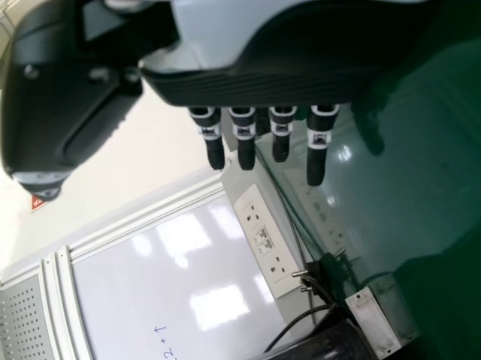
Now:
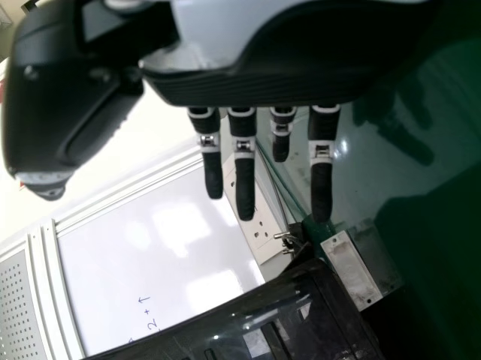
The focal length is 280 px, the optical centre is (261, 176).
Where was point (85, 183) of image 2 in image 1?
[98, 209]
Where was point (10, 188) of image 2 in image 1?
[21, 210]
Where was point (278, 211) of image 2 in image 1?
[295, 248]
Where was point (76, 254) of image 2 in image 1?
[91, 281]
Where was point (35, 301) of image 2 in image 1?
[49, 326]
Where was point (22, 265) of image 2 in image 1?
[35, 289]
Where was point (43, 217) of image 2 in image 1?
[56, 241]
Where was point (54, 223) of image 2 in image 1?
[68, 250]
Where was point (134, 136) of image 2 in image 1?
[148, 164]
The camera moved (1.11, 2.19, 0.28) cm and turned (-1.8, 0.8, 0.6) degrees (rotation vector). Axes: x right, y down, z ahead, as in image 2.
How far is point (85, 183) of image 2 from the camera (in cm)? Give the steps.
Same point in image 1: (98, 209)
Lens distortion: too large to triangulate
Estimated depth ≈ 26.8 cm
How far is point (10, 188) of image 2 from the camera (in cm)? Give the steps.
Same point in image 1: (21, 210)
Lens distortion: too large to triangulate
Estimated depth ≈ 27.2 cm
